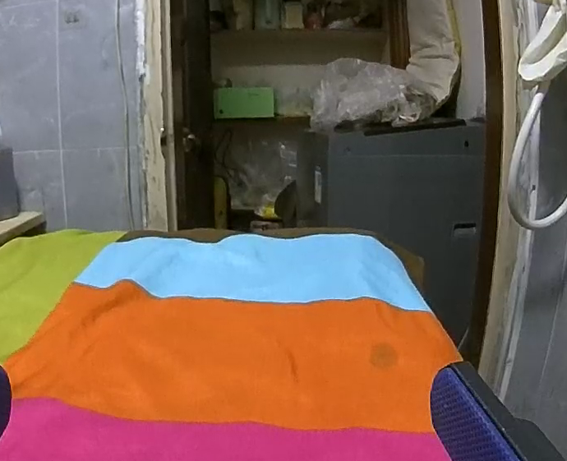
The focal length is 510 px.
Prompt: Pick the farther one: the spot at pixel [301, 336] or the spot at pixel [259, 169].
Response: the spot at pixel [259, 169]

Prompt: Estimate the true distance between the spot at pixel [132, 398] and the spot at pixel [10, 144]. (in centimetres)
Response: 75.6 cm

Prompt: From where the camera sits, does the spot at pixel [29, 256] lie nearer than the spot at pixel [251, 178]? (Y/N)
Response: Y

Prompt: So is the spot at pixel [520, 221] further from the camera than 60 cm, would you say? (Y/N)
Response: Y

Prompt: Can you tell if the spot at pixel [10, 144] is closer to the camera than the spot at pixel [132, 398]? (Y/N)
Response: N

